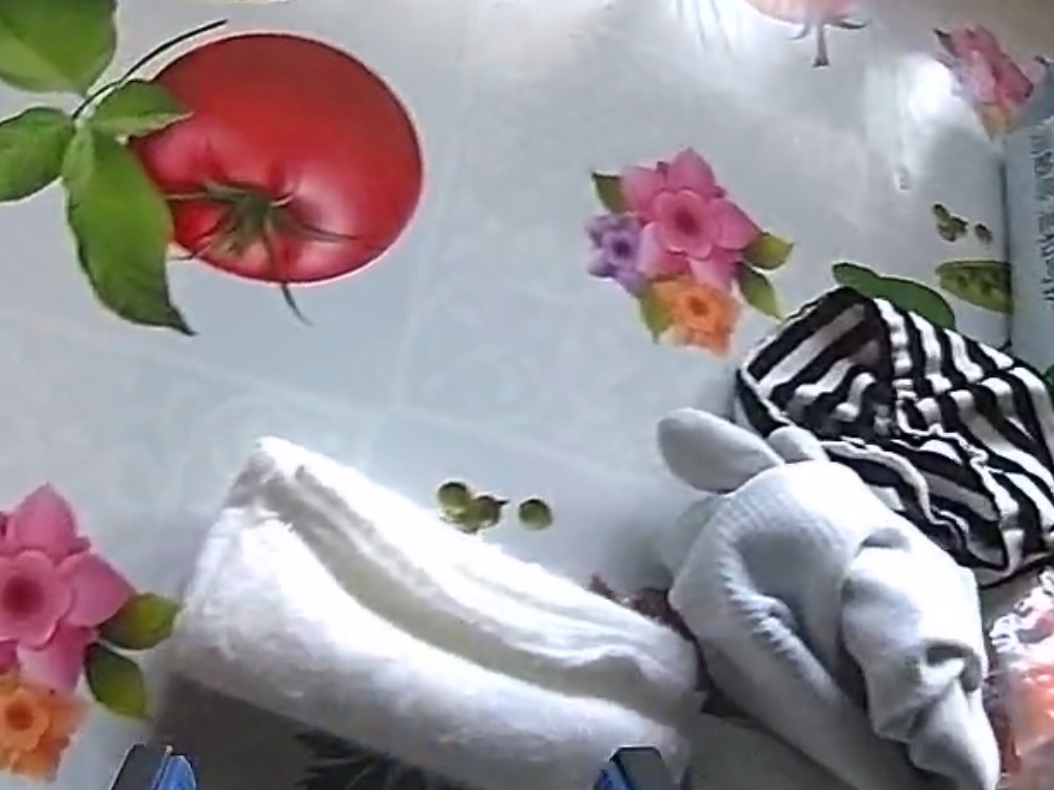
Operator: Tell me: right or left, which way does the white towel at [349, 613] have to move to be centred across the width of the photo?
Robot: right
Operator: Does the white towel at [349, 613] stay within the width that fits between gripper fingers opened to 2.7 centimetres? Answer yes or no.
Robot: no
